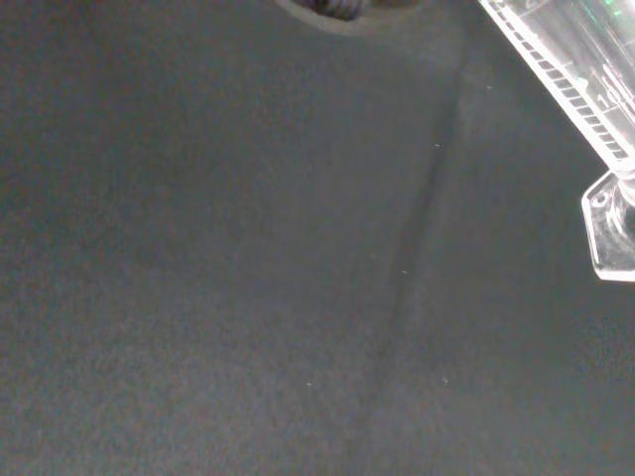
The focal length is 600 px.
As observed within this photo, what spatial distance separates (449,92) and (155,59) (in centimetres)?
13.9

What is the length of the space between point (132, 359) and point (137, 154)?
8.2 centimetres

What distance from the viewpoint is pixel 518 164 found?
314 millimetres

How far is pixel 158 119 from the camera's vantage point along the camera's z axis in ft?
0.80

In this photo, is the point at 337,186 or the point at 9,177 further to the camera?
the point at 337,186

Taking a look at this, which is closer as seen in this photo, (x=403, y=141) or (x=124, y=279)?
(x=124, y=279)

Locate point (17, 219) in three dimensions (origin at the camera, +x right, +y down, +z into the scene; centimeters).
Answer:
(-11.2, -0.7, 22.6)

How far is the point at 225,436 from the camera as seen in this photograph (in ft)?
0.86

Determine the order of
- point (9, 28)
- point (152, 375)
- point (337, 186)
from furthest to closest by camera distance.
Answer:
point (337, 186)
point (152, 375)
point (9, 28)

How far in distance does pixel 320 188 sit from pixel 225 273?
5.7cm

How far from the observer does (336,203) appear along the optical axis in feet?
0.91

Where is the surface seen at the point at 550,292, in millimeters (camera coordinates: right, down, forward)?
(123, 29, 327)

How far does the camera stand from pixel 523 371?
1.062ft

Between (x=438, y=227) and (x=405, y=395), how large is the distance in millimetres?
84

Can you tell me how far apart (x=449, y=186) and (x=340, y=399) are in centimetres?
11.5

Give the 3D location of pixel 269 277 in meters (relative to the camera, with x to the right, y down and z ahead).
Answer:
(-0.022, 0.017, 0.265)

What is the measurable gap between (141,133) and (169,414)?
115 mm

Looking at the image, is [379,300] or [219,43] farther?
[379,300]

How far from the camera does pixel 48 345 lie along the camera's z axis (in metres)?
0.23

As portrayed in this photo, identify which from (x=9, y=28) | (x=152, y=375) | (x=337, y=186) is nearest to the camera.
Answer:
(x=9, y=28)

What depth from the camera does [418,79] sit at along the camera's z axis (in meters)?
0.29

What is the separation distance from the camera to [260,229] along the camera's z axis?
0.26m

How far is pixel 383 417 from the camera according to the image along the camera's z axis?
0.29 metres
